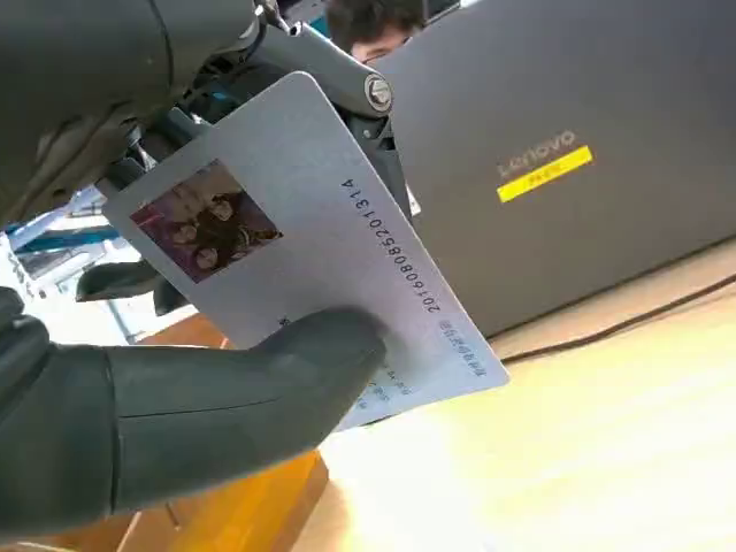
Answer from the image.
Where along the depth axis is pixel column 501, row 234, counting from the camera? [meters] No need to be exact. 0.38
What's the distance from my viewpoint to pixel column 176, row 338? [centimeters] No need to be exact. 32
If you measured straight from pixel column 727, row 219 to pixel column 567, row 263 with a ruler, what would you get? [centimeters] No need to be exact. 11
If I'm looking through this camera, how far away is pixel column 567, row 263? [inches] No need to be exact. 15
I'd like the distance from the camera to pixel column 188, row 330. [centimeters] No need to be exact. 32
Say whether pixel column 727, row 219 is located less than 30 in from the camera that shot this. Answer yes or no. Yes.
